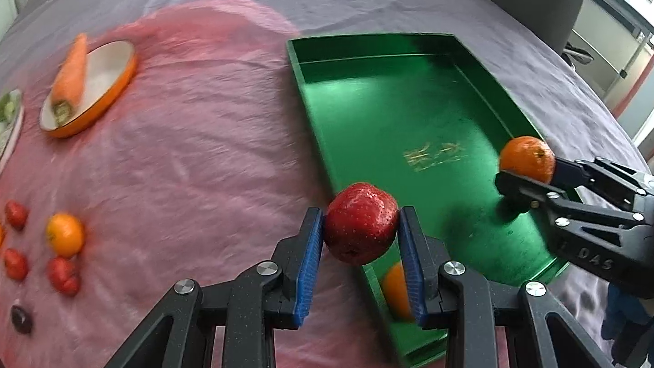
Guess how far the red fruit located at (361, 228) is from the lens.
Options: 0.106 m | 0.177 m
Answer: 0.106 m
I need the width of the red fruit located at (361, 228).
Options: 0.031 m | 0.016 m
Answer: 0.031 m
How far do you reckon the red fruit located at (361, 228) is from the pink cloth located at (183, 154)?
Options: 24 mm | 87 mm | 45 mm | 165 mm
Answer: 165 mm
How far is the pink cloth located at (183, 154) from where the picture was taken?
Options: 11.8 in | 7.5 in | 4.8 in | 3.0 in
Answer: 7.5 in
